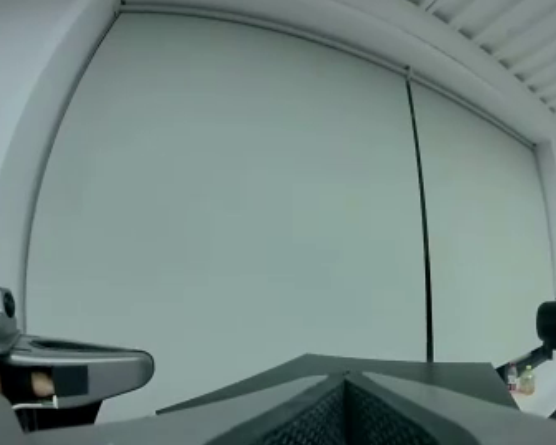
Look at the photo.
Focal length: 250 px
(1) Which sits in front relative to the camera, the surface at 493,273 or the surface at 293,255? Answer in a sentence.
Solution: The surface at 293,255 is closest.
(2) how far is it the surface at 164,217 to the surface at 263,240
Answer in m. No need to be exact. Tell me briefly.
Solution: Somewhere around 0.38 m.
(3) What's the straight distance from the surface at 293,255 over to the surface at 234,192? Answer in m. No need to be exact. Tell me briefly.
Solution: Straight line: 0.34 m.
(4) Would you say the surface at 414,220 sits under 3 m away from the camera? Answer yes or no.
Solution: yes
(5) How far from the camera would you say the surface at 164,217 is? Answer in m. No need to be exact. Tell me briefly.
Solution: Roughly 0.94 m.
(6) Checking: how far is the surface at 361,209 from my camera right now? Answer in m. No need to be exact. Tell me briefly.
Solution: Somewhere near 1.10 m.
